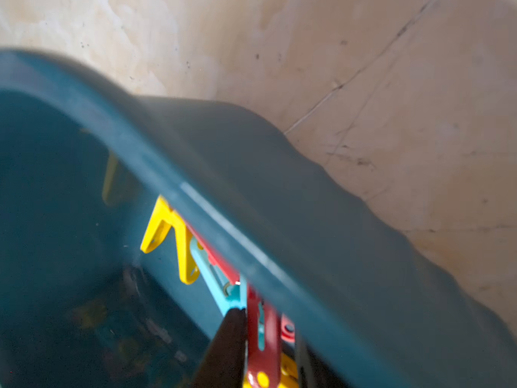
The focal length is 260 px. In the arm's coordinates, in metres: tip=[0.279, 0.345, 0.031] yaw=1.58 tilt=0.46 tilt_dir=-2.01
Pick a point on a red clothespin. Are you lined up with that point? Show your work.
Red clothespin: at (263, 368)
Where the gripper would land: (267, 328)
Gap right in the picture ≈ 0.004 m
Gap up in the picture ≈ -0.005 m
Picture right, in the arm's axes = (cos(yaw), sin(yaw)) = (cos(1.58), sin(1.58)) = (-0.009, 1.000)
Picture up, in the arm's axes = (-sin(yaw), cos(yaw)) = (-1.000, -0.009)
Move = gap right * picture right + gap up * picture up = 0.004 * (-0.009, 1.000) + (-0.005) * (-1.000, -0.009) = (0.005, 0.004) m
New position = tip + move = (0.279, 0.345) + (0.005, 0.004) = (0.284, 0.349) m
Length of the move = sqrt(0.005^2 + 0.004^2) = 0.006 m
Lined up (within 0.02 m)? 0.006 < 0.02, so yes
